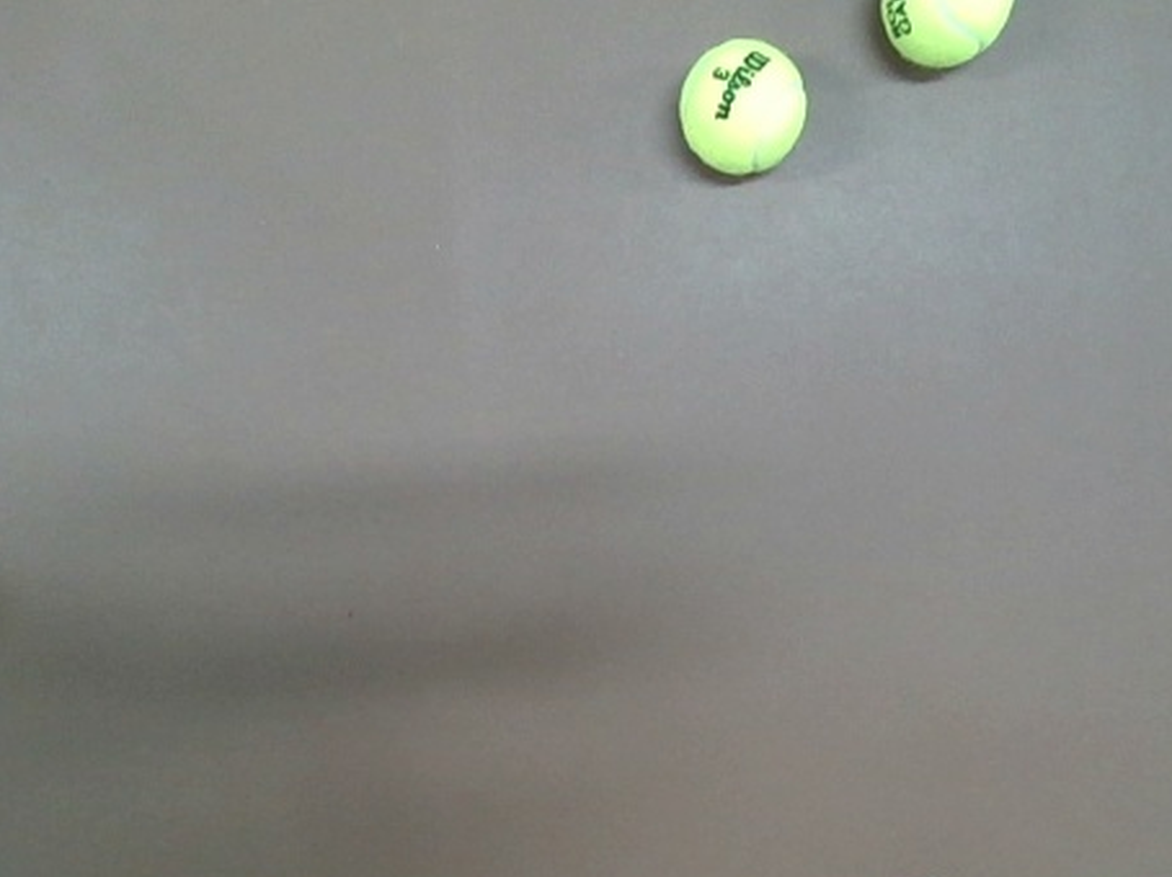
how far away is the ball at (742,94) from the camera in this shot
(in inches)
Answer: 20.3 inches
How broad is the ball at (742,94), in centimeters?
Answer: 6.8 centimeters
